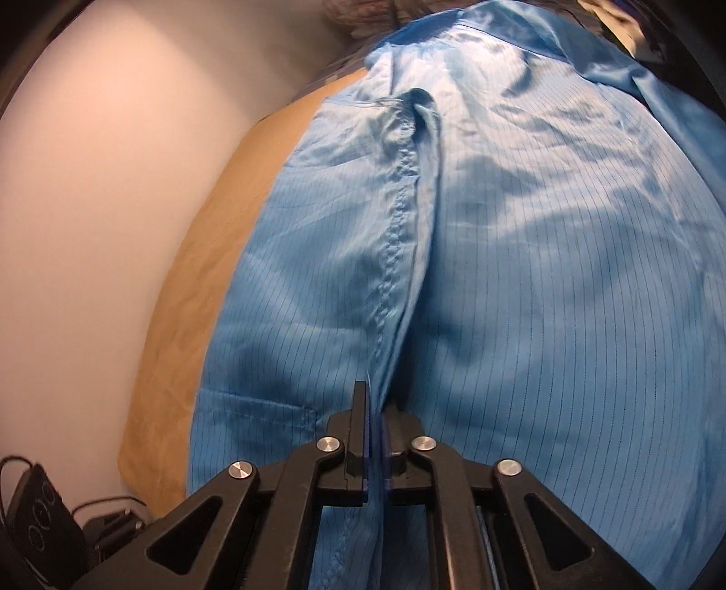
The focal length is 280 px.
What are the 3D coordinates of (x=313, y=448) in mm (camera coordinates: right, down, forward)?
(-16, 41, 74)

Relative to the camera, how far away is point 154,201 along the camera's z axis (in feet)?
1.10

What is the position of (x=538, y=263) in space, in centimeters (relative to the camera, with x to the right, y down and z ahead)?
(7.9, -2.1, 11.0)

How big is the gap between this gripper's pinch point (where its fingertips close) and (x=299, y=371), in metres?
0.04

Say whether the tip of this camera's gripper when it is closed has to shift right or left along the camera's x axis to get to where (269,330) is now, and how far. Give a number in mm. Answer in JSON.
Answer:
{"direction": "left", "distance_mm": 54}

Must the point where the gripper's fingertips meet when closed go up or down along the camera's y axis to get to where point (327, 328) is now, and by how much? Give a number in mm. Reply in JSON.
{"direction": "up", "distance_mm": 27}

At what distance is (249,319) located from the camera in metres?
0.15

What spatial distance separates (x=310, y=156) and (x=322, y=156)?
1.8 centimetres

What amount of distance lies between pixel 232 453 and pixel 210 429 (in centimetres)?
2.2

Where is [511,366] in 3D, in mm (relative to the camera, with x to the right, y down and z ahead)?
(57, 22, 99)

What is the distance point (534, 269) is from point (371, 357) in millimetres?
85

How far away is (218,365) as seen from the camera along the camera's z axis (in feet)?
0.49

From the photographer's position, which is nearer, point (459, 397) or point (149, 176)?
point (459, 397)

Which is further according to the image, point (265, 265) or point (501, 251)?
point (265, 265)

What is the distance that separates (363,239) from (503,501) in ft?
0.44

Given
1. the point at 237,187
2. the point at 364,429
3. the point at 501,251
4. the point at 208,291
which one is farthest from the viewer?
the point at 237,187

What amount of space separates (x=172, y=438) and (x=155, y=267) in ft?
0.94

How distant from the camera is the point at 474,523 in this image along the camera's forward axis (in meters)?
0.04

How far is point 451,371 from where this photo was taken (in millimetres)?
110

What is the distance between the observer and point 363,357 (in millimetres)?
125

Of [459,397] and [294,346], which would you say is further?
[294,346]

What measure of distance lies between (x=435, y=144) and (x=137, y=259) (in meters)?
0.44

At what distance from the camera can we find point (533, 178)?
12.7 cm

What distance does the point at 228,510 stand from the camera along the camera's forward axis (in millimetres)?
48

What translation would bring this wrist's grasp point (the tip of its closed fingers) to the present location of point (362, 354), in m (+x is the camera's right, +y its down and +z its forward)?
(-0.003, -0.017, -0.003)

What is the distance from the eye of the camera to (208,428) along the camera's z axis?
136mm

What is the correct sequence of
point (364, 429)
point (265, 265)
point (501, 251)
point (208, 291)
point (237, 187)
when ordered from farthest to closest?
point (237, 187), point (208, 291), point (265, 265), point (501, 251), point (364, 429)
